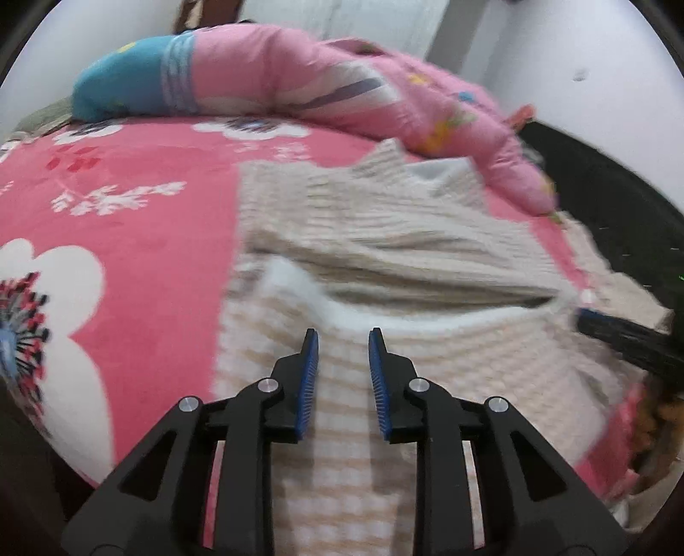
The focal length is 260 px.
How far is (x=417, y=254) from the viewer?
0.704 ft

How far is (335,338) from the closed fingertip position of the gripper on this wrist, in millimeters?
16

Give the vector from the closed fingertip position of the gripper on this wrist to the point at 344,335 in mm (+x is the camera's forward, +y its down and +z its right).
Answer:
(19, 2, 0)

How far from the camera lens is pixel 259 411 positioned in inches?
2.60

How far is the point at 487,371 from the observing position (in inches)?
5.94

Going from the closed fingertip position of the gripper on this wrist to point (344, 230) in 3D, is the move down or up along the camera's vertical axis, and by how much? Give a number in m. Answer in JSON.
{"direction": "up", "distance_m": 0.067}

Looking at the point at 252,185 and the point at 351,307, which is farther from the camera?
the point at 252,185

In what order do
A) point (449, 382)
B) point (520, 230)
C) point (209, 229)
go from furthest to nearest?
point (520, 230)
point (209, 229)
point (449, 382)

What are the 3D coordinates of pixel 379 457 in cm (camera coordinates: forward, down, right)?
(10.3, 9.0, 1.7)

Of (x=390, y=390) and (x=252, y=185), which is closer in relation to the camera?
(x=390, y=390)

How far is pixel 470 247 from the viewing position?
240 mm

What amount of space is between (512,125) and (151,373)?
1.850 metres

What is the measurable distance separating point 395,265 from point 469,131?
63.6 cm

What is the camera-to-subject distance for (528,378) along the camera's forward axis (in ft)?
0.504

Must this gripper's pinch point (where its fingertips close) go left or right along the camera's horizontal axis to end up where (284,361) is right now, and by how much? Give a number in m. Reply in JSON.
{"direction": "left", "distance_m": 0.023}

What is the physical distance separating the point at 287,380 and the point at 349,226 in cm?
15.0

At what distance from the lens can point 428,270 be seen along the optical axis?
193 millimetres

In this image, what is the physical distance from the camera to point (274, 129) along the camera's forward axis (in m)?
0.493

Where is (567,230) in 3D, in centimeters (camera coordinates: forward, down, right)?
(59.9, -13.1, 70.7)

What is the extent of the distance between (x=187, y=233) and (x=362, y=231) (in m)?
0.147

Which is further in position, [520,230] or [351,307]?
[520,230]

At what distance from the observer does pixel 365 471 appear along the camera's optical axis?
9.7 cm

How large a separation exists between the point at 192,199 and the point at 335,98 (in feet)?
1.632

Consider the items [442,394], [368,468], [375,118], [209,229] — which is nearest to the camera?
[442,394]

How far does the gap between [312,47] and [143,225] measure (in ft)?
1.903

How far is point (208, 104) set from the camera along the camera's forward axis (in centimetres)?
46.9

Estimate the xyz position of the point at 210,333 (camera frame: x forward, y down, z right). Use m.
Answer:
(0.139, 0.037, -0.079)
